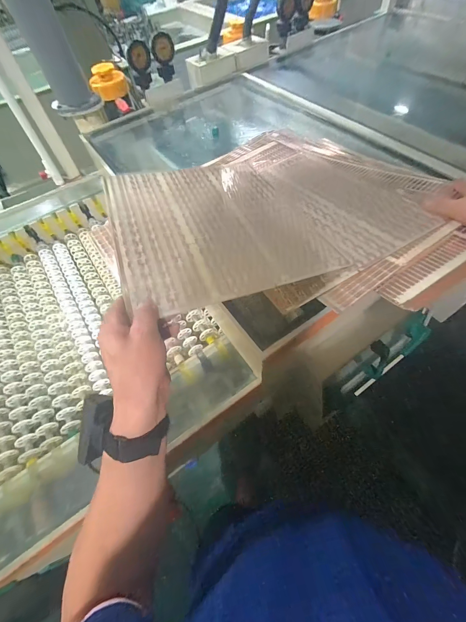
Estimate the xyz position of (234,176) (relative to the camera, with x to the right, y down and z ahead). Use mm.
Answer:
(2, -293, 574)

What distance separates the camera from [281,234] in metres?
0.454

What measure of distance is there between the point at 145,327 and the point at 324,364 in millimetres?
466

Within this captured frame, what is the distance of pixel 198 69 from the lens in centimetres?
92.5

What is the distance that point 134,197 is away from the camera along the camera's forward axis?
1.607 feet

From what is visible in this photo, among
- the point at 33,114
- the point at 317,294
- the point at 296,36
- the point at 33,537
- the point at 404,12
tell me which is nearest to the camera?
the point at 317,294

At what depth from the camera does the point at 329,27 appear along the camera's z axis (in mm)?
1134

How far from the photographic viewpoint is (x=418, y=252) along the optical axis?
39.5 cm

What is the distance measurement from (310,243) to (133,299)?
294mm

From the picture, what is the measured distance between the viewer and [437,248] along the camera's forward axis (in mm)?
404

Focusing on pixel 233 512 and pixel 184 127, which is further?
pixel 184 127

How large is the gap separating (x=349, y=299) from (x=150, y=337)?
27.2 centimetres

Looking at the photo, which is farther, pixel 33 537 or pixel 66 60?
pixel 66 60

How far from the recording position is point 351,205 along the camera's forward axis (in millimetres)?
502

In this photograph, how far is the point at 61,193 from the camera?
89.8 cm

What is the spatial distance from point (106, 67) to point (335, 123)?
843mm

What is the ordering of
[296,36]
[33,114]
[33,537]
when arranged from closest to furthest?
1. [33,537]
2. [33,114]
3. [296,36]

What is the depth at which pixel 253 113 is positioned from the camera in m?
0.903

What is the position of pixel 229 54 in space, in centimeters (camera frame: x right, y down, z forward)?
(-1.2, -88.6, 91.1)

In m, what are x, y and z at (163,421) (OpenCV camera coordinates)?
(-0.082, 0.130, 0.313)

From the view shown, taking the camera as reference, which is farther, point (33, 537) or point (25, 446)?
point (25, 446)

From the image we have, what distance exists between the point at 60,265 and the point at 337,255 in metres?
0.804

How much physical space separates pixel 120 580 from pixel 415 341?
762 millimetres
